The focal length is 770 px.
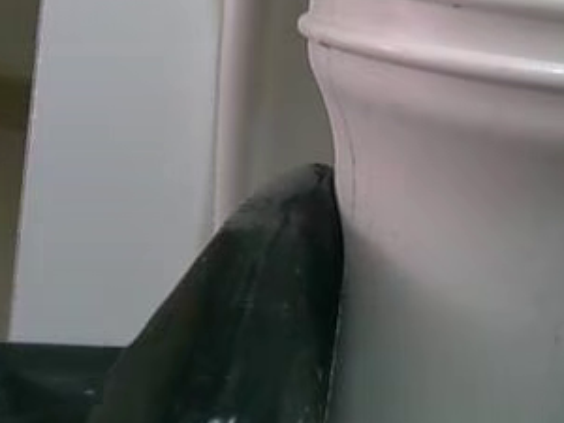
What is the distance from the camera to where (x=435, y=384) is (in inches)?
3.07

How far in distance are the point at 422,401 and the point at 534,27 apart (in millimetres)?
42

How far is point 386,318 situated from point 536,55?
3.3cm

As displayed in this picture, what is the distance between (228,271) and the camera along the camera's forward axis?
0.070 meters

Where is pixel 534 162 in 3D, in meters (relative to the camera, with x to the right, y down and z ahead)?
(0.021, -0.004, 0.061)

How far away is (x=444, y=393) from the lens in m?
0.078

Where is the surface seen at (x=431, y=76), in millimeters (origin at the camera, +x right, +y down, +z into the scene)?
(12, -11, 61)

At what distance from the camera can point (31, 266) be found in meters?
0.653

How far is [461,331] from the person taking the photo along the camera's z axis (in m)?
0.074

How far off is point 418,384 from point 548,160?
0.097ft

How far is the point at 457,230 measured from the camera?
6.9 cm

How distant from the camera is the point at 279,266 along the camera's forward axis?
0.231 ft

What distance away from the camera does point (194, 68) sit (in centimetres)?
60.1

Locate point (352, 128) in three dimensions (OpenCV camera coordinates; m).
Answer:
(0.007, -0.008, 0.073)

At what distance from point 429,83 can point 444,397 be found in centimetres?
3.4

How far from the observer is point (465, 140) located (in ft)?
0.206

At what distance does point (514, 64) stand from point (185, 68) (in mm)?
560
